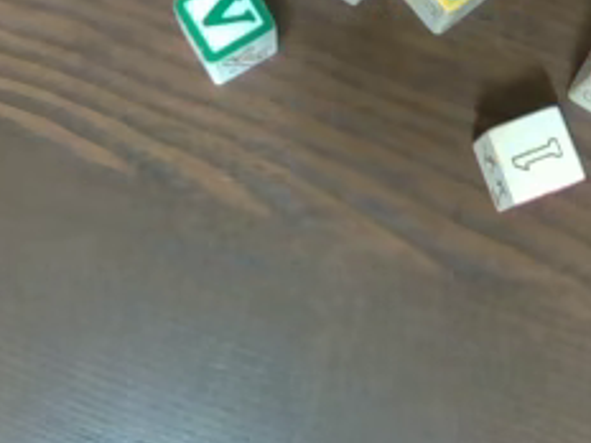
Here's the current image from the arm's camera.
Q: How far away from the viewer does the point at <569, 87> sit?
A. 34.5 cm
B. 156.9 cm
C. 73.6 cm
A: A
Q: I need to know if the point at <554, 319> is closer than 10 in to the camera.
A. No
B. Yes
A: A
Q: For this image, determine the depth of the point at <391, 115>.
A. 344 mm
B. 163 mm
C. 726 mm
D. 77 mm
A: A
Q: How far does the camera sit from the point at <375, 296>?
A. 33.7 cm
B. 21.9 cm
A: A
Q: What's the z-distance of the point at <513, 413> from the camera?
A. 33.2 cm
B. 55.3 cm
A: A
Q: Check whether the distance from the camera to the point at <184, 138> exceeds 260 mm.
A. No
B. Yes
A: B
